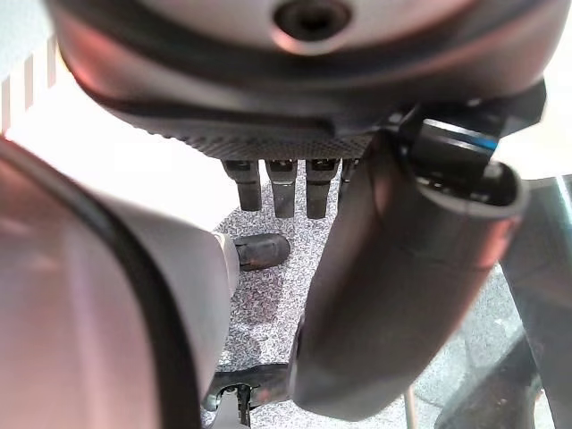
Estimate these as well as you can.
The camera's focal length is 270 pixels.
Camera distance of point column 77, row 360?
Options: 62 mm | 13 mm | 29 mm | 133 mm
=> 133 mm
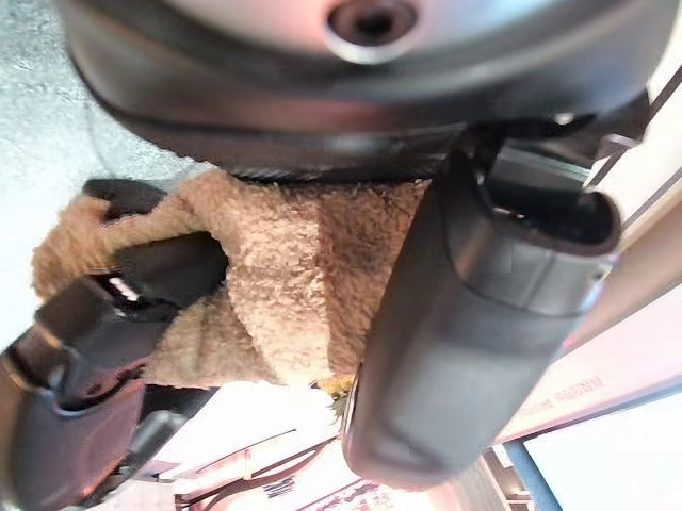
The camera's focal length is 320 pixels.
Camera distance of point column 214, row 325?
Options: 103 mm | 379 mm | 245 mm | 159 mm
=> 103 mm
